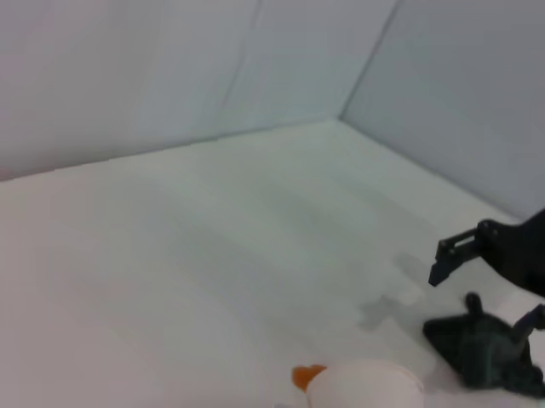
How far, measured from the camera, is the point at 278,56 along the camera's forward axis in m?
0.69

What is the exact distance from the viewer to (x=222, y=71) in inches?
24.16

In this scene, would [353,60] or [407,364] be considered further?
[353,60]

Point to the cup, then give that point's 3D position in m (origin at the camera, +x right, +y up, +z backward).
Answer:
(365, 389), at (0.056, -0.104, -0.297)

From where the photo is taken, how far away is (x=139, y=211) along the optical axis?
0.48m

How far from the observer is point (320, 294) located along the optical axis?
47.2 cm

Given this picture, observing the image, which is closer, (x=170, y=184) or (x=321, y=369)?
(x=321, y=369)

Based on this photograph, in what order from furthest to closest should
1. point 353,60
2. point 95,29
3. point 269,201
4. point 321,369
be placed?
1. point 353,60
2. point 269,201
3. point 95,29
4. point 321,369

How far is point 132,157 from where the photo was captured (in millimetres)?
558

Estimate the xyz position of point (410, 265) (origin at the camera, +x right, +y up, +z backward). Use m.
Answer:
(0.161, -0.067, -0.585)

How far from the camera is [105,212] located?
45.8 centimetres

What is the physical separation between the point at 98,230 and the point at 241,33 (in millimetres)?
296

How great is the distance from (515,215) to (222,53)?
1.901 ft

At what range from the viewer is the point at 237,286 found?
437 millimetres

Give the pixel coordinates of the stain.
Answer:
(306, 375)

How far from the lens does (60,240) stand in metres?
0.41

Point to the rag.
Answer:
[482, 348]

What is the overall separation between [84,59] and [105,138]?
0.316ft

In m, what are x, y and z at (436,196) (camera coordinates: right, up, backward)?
(0.265, 0.015, -0.815)

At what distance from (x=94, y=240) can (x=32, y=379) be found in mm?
141
